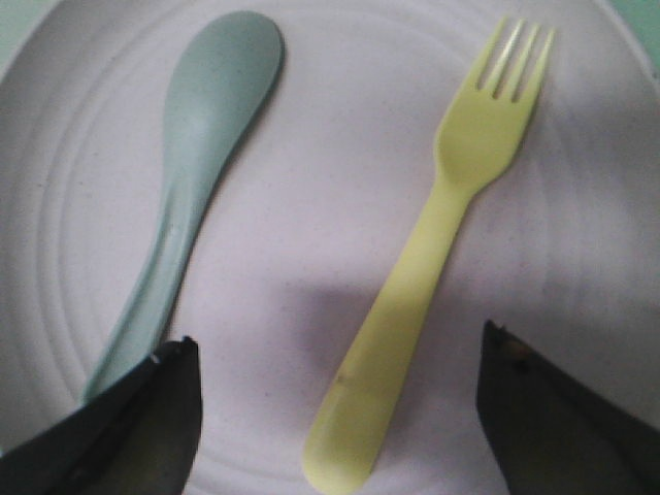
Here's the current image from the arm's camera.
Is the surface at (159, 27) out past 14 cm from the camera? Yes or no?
Yes
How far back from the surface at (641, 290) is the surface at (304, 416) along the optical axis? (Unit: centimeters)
3
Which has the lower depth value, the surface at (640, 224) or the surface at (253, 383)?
surface at (640, 224)
